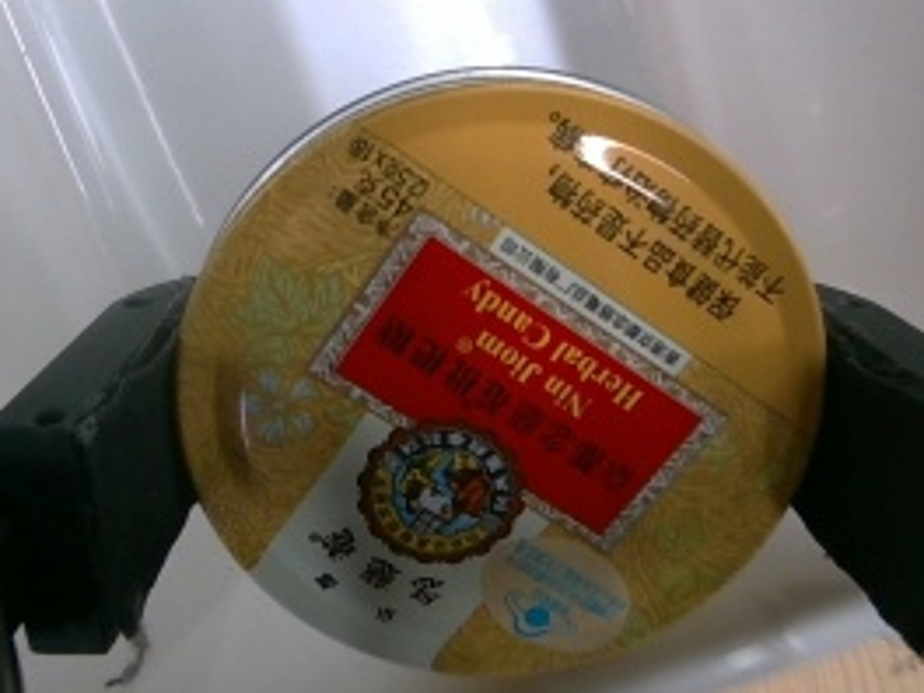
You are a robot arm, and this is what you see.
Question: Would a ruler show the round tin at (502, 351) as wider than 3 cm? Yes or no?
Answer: Yes.

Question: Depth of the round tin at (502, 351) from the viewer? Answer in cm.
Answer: 7.5 cm.

